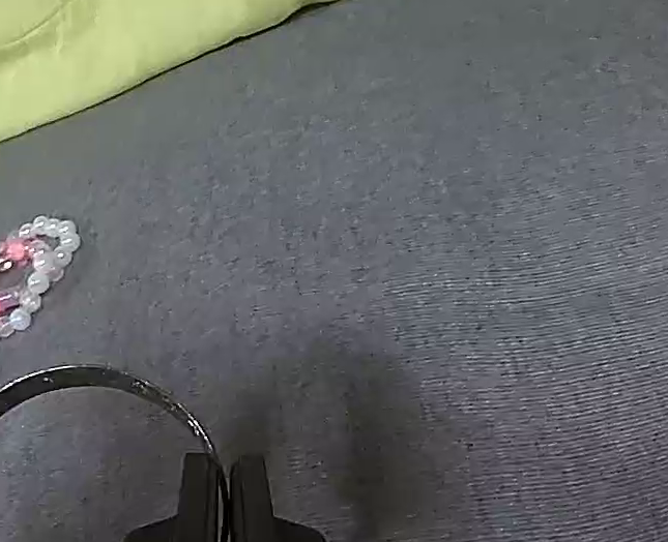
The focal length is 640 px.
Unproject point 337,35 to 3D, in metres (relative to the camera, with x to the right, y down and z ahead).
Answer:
(0.004, -0.111, 0.288)

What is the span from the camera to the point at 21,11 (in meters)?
0.306

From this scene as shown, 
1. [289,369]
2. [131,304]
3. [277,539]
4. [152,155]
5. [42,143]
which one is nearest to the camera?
[277,539]

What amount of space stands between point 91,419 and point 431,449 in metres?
0.097

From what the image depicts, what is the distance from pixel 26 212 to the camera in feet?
0.848

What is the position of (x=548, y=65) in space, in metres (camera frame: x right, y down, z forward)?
(0.088, -0.081, 0.237)

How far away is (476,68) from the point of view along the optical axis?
0.245 m

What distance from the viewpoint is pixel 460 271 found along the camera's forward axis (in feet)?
0.588

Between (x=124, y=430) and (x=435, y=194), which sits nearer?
(x=124, y=430)

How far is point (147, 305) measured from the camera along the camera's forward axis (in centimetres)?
19.7

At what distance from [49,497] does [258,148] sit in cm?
14.8

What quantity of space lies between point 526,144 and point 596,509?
0.126 m

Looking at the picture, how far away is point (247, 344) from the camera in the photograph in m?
0.178

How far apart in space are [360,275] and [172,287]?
2.43 inches

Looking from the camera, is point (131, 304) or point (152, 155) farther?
point (152, 155)

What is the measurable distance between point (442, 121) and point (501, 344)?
98 mm

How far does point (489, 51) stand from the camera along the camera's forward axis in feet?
0.825

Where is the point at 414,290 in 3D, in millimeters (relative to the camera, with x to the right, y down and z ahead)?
(23, 5, 178)

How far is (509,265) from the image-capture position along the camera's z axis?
17.7 centimetres

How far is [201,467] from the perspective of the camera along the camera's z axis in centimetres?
11.0

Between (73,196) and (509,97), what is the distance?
183 mm

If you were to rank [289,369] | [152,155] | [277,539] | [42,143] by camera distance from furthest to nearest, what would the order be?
[42,143] > [152,155] > [289,369] > [277,539]

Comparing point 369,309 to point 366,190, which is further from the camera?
point 366,190
